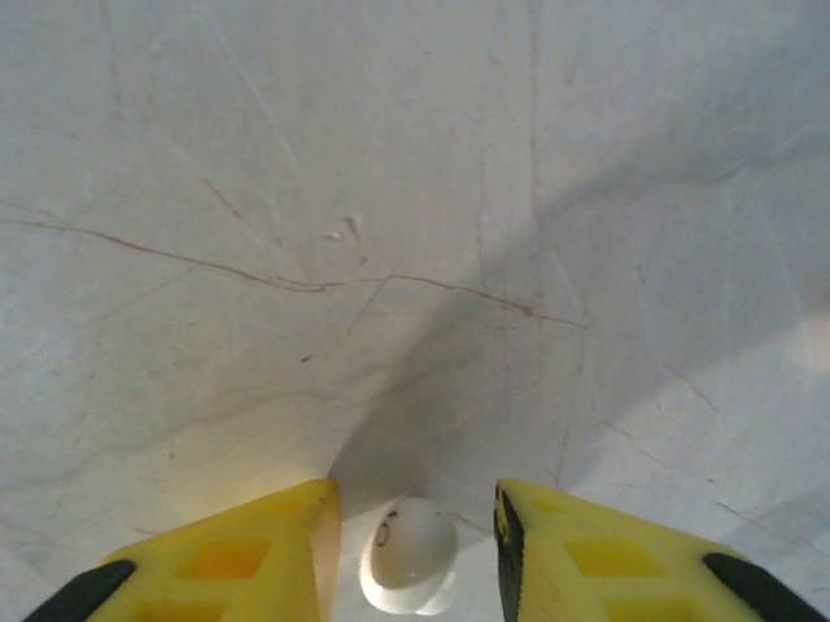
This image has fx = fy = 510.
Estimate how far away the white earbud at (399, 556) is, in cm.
9.6
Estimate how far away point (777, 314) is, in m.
0.109
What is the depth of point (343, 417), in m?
0.086
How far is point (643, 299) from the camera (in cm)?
9.6
